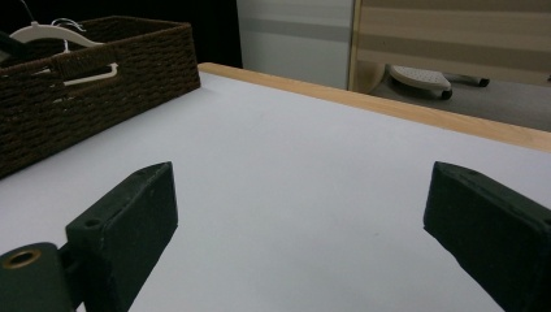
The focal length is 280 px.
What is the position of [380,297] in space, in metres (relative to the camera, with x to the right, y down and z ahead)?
(0.079, 0.107, 0.212)

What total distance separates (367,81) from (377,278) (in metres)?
1.715

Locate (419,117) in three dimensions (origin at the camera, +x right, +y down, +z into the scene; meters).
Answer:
(0.234, -0.062, 0.456)

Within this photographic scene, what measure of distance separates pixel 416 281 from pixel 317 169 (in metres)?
0.155

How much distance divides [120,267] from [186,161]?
12.40 inches

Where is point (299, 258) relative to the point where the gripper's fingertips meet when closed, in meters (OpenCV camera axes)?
(0.012, 0.082, 0.132)

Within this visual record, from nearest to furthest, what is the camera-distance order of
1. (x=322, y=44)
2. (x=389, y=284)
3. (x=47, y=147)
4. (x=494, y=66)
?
(x=389, y=284) → (x=47, y=147) → (x=494, y=66) → (x=322, y=44)

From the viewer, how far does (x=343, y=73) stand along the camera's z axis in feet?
5.104

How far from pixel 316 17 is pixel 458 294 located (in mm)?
1491

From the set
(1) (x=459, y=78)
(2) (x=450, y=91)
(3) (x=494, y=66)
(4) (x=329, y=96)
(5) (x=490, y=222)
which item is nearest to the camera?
(5) (x=490, y=222)

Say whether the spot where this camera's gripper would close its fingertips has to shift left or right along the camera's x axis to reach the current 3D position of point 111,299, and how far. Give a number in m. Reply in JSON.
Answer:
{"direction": "left", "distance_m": 0.046}

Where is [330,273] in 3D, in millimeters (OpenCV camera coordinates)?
(46, 97, 231)

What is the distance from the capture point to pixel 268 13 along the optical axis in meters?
1.564

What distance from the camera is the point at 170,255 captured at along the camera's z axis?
25.5cm

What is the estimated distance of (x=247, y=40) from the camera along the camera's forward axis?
1.725 m

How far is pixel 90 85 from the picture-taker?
41.0 cm

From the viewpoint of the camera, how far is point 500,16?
107.8 cm

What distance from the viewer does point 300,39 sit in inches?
61.47

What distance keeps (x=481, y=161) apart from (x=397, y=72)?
1702 mm

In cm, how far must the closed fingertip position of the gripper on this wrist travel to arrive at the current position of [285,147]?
26.8

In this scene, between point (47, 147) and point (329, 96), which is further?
point (329, 96)

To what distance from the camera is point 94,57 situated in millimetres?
403

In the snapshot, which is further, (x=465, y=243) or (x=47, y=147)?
(x=47, y=147)

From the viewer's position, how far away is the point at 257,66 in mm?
1801

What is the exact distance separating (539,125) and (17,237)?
2.005 meters

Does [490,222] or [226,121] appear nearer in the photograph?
[490,222]

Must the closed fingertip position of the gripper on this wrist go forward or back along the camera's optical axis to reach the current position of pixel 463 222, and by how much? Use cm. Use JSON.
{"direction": "back", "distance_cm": 3.1}
